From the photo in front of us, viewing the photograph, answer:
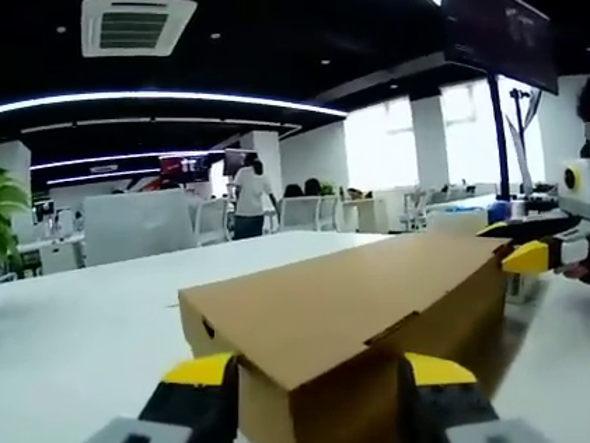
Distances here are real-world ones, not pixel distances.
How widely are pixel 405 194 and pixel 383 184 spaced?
67.5cm

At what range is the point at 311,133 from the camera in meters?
6.175

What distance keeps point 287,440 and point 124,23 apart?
2.761 m

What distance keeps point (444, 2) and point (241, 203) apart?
10.104ft

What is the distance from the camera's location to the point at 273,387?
0.097 meters

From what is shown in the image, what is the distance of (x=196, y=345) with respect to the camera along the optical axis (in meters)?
0.178

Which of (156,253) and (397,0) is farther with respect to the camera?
(397,0)

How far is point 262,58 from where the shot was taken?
135.34 inches

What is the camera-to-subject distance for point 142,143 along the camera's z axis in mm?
5579

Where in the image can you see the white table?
(53, 353)

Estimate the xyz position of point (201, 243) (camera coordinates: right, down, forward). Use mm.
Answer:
(-874, 197, 2644)

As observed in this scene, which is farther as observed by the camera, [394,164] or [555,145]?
[394,164]

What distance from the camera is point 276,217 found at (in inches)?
135.93

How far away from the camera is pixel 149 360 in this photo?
0.879 ft

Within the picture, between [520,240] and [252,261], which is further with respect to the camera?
[252,261]

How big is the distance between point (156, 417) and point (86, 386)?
24.4 centimetres

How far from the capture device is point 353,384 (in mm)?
109

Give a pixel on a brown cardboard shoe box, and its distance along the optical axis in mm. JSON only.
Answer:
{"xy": [355, 324], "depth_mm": 130}

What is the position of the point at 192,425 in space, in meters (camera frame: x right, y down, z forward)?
(-0.028, 0.054, 0.062)
